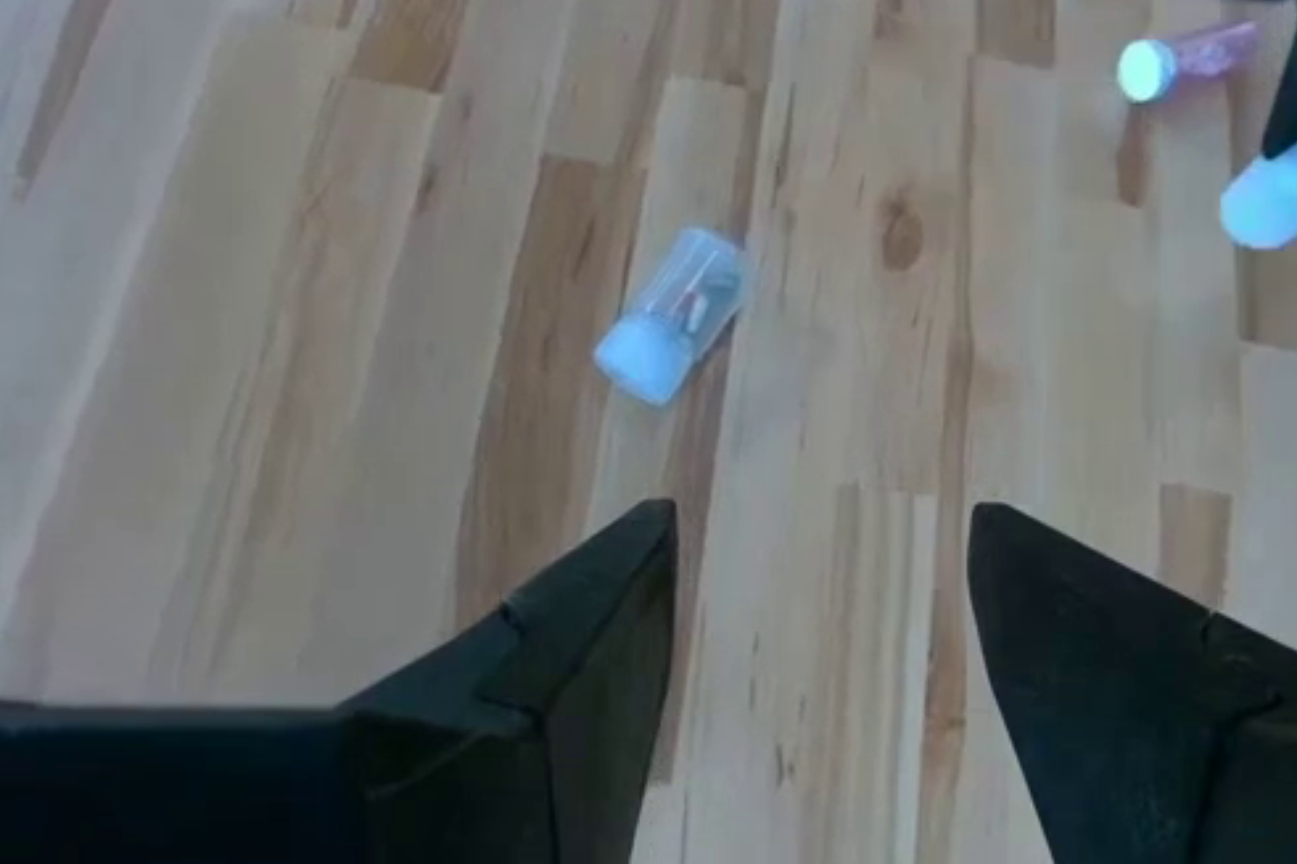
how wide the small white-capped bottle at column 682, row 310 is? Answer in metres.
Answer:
Around 0.032 m
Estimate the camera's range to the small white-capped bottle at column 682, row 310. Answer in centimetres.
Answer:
Around 31.1 cm
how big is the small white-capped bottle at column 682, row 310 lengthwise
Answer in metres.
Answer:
Around 0.067 m
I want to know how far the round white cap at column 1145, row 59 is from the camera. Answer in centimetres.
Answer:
Around 38.8 cm
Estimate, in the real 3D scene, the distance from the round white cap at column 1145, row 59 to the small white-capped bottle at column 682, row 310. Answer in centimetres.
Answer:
Around 24.9 cm
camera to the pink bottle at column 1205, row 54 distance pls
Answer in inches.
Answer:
Around 15.6 in
